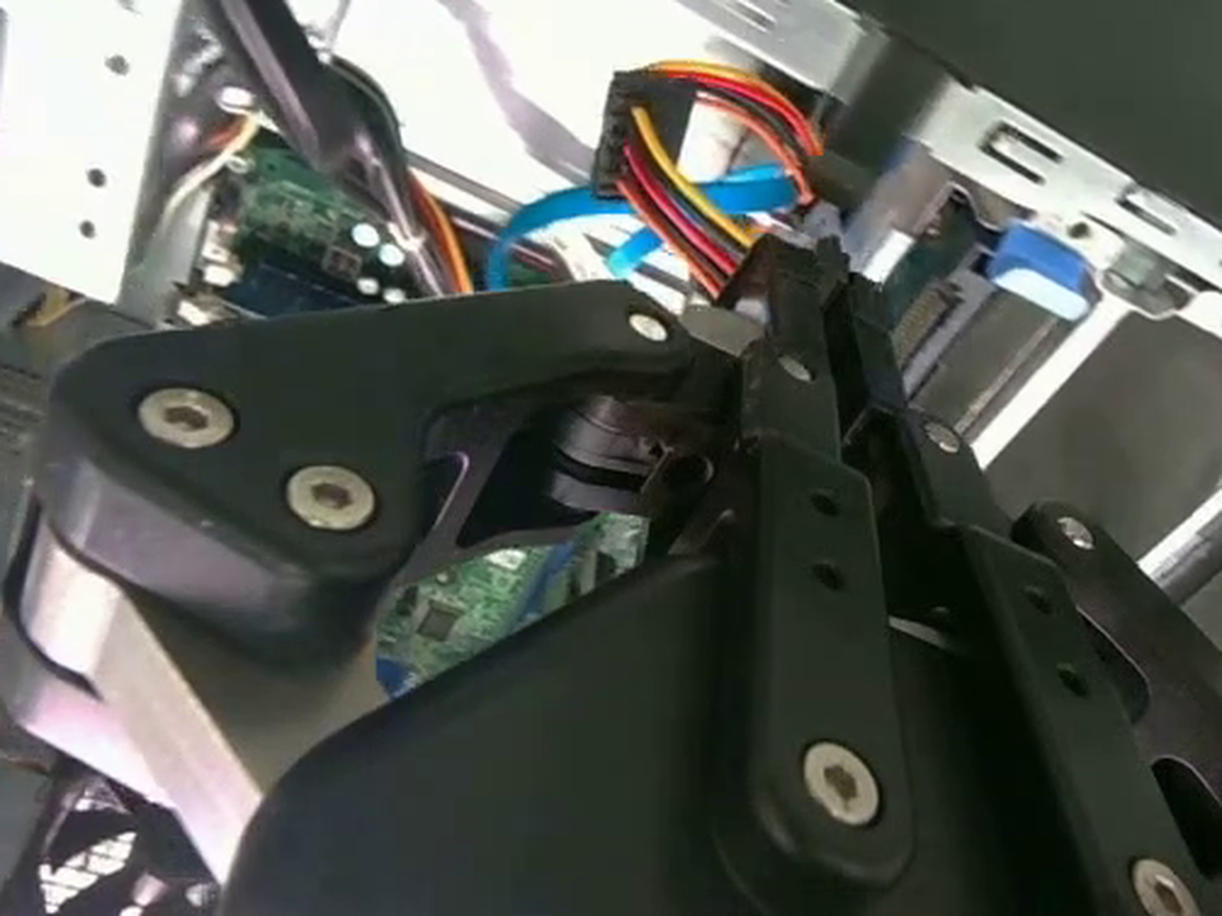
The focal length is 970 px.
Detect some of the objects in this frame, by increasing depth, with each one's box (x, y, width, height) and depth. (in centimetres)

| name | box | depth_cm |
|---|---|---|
| blue plastic latch | [989, 224, 102, 99] | 16.0 |
| green circuit board | [238, 148, 151, 134] | 31.2 |
| green circuit board | [379, 515, 267, 173] | 42.6 |

